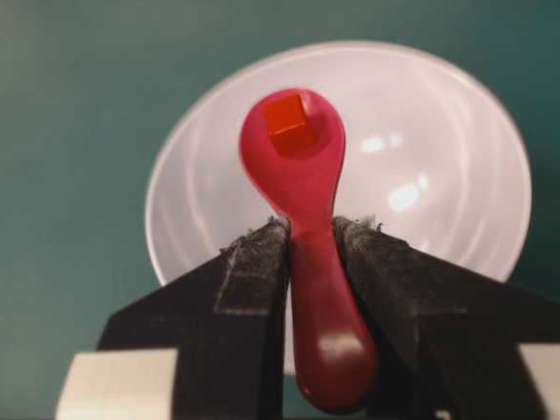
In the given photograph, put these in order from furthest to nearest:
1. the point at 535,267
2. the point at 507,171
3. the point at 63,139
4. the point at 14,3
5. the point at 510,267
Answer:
the point at 14,3 > the point at 63,139 > the point at 535,267 > the point at 507,171 > the point at 510,267

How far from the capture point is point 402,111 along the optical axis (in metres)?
0.297

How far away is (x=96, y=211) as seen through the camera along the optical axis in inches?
13.88

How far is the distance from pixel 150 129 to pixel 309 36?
0.383 feet

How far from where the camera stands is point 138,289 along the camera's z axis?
317 mm

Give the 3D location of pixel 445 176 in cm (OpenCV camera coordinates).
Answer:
(7.5, -1.5, 28.4)

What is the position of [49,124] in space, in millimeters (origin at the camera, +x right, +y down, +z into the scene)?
(-149, -55, 403)

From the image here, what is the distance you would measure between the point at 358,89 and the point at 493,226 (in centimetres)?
10.0

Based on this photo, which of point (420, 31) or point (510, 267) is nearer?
point (510, 267)

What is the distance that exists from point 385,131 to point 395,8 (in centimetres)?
13.1

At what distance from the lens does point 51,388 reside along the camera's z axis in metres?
0.296

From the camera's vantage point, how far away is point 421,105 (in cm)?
29.0

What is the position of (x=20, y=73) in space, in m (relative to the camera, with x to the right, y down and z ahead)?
(-0.183, -0.096, 0.438)

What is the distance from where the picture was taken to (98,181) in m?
0.366

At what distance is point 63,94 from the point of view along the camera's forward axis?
16.38 inches

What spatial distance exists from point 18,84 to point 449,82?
0.989 feet

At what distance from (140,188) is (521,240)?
217 millimetres

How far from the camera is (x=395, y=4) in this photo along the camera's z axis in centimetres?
40.0

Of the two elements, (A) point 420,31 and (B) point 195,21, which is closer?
(A) point 420,31

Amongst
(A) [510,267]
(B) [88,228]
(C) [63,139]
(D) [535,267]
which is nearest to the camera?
(A) [510,267]

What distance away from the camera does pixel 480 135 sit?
10.52 inches

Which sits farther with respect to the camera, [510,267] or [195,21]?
[195,21]

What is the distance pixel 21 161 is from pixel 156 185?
0.527ft
